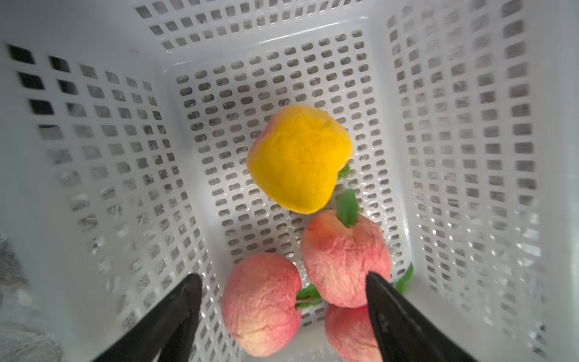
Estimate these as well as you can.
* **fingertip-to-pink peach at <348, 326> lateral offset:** Right 5 cm.
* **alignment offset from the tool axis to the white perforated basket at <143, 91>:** Left 10 cm and up 7 cm.
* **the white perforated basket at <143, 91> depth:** 15 cm.
